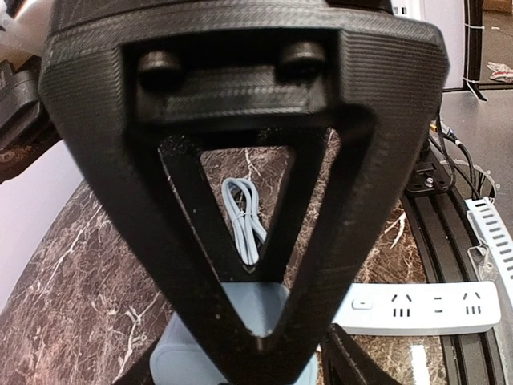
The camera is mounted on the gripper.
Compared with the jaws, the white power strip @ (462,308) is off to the right.
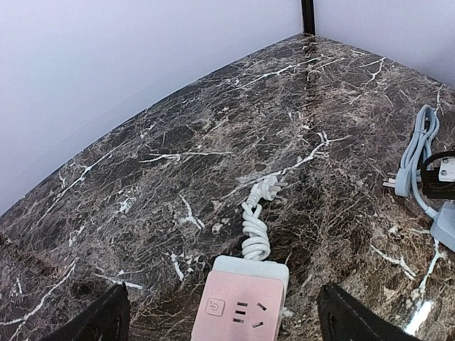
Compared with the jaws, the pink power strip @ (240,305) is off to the right.
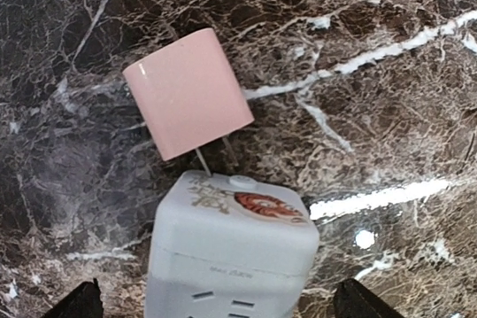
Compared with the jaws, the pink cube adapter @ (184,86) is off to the left.
